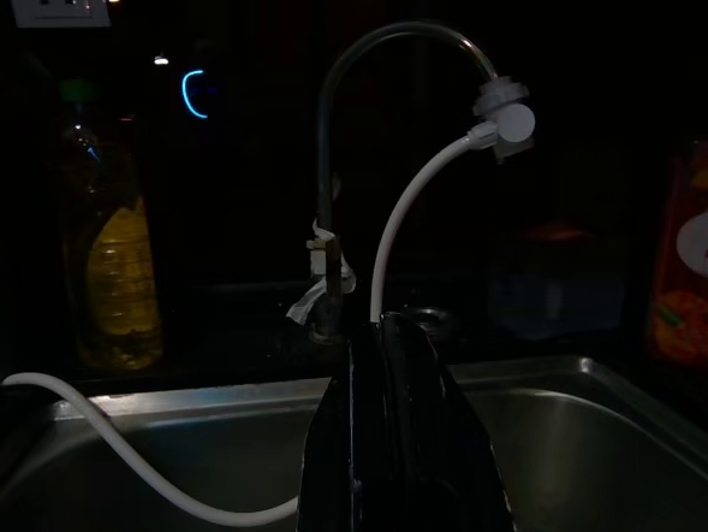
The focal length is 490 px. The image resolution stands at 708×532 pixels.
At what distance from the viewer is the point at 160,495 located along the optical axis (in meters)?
0.41

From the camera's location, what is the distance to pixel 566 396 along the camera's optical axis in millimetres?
468

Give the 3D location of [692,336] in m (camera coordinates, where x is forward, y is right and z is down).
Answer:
(0.441, 0.305, 0.063)

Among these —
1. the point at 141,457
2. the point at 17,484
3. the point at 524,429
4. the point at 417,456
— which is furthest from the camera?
the point at 524,429

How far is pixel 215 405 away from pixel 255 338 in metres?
0.09

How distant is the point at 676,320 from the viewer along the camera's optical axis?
44.4 centimetres

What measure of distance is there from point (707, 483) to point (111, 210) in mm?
524

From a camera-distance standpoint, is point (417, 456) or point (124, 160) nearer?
point (417, 456)

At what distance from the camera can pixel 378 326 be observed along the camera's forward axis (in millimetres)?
96

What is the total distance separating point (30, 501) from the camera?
0.36m

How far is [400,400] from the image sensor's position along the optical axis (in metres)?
0.07

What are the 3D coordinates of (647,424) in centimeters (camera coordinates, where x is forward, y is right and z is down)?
(41.9, 25.1, 13.5)

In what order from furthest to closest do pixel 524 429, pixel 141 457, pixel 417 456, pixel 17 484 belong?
pixel 524 429 → pixel 141 457 → pixel 17 484 → pixel 417 456

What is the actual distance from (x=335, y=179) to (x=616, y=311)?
0.33 m

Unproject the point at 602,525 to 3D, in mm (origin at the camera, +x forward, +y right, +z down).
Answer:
(428, 218, 227)

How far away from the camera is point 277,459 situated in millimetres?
451

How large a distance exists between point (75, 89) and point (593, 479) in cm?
56.4

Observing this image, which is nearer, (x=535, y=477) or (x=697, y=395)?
(x=697, y=395)

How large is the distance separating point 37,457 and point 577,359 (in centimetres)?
50.2

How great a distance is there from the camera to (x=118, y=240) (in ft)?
1.44

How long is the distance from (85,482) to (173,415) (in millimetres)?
82

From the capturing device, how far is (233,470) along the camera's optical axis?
0.44m

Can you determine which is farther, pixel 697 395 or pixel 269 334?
pixel 269 334
